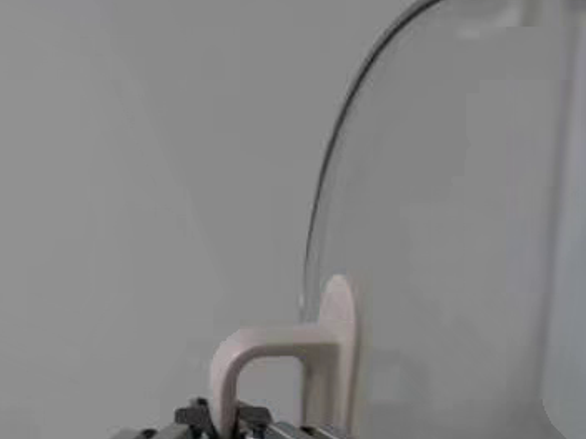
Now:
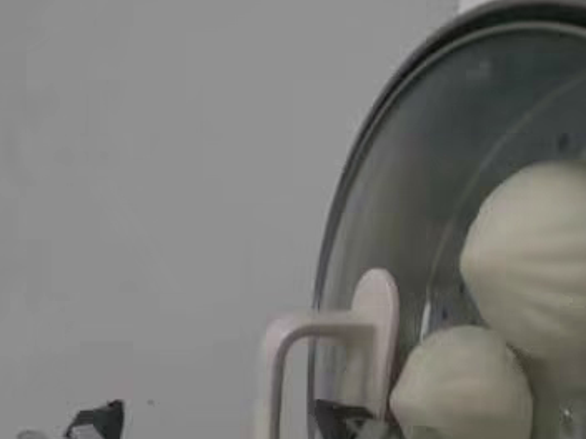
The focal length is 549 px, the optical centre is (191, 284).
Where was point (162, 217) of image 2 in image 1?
out of view
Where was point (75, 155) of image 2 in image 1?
out of view
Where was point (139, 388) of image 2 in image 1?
out of view
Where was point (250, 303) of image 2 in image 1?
out of view
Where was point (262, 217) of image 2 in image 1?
out of view
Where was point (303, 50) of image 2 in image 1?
out of view
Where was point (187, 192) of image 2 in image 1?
out of view
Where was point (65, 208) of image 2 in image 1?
out of view
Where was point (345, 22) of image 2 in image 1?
out of view
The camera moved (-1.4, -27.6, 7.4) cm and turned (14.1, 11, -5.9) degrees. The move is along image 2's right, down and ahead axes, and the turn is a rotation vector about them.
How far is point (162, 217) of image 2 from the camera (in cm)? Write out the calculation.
Same point in image 1: out of view, so can't triangulate
Depth by eye ≈ 49.5 cm
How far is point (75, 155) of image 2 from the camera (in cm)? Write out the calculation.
Same point in image 1: out of view, so can't triangulate
Depth by eye ≈ 48.6 cm
